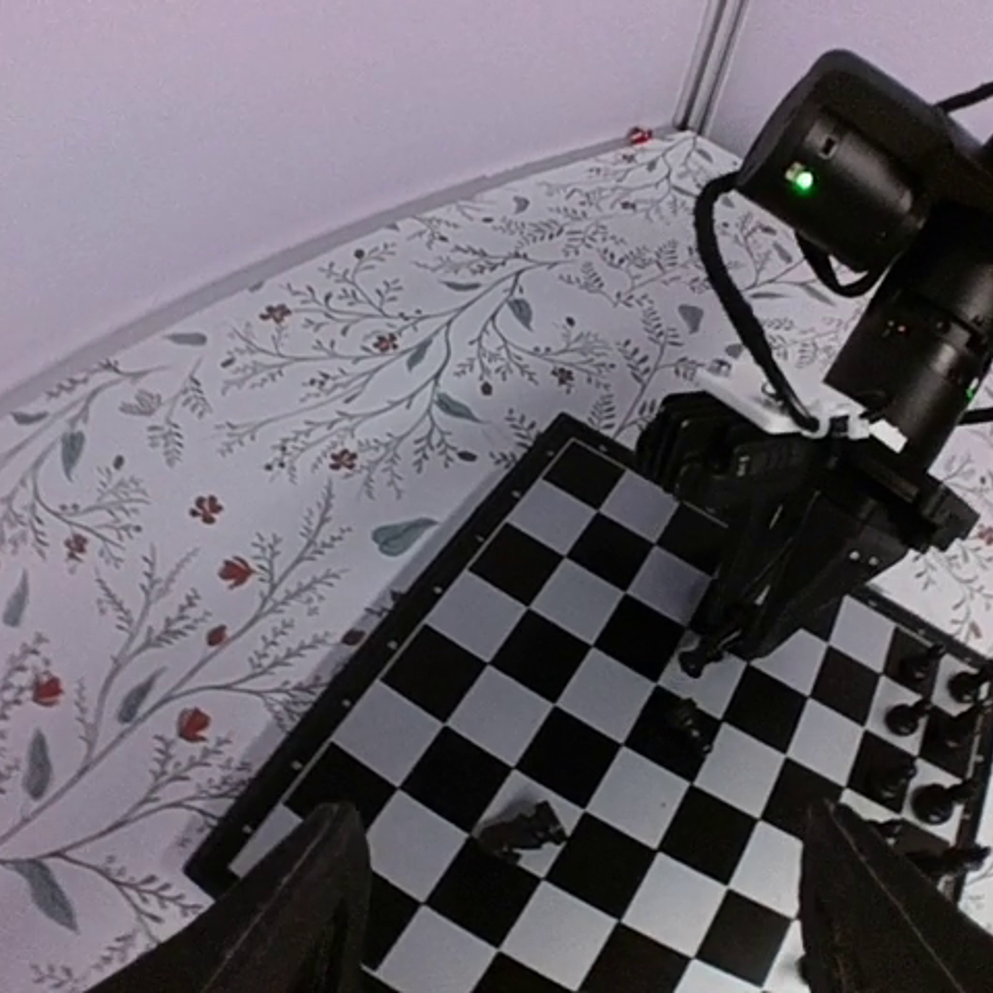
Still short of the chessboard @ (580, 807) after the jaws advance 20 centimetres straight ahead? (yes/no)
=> no
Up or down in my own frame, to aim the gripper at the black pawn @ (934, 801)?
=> down
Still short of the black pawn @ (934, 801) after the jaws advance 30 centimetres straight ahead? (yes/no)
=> no
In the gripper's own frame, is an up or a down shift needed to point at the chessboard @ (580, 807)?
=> down
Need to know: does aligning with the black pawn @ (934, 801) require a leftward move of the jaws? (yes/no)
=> no
